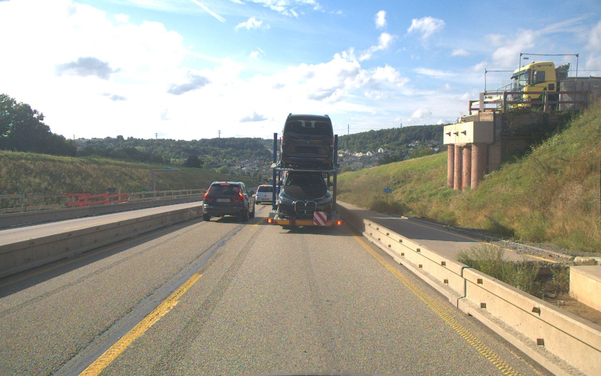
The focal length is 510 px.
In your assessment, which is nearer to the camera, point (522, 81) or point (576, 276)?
point (576, 276)

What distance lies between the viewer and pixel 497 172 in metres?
29.6

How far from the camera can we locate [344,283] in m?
8.10

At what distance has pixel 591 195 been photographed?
59.1ft

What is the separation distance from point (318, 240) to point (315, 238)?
0.42 m

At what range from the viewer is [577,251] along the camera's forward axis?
11.9 m

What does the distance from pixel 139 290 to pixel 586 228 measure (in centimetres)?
1178

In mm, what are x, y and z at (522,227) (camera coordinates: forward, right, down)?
(15167, 6523, 1211)

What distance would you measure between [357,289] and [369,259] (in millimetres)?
3221

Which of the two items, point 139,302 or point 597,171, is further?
point 597,171

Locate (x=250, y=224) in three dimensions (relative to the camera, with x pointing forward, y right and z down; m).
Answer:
(19.45, -2.11, 1.47)

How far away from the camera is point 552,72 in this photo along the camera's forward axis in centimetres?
3185

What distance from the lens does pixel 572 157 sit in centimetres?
2270

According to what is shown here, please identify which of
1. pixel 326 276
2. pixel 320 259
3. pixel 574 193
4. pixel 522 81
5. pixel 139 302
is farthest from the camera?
pixel 522 81

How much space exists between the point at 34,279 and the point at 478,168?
2703 cm

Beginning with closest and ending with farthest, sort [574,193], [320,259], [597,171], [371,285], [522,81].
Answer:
[371,285] < [320,259] < [574,193] < [597,171] < [522,81]

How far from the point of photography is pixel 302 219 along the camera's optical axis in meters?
18.0

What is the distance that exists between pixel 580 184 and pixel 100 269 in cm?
1789

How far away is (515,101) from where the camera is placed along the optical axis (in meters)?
30.2

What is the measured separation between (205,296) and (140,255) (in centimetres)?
436

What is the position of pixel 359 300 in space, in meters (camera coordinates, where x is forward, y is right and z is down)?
(6.82, 0.73, 1.49)

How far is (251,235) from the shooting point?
1568 cm

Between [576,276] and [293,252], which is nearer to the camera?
[576,276]
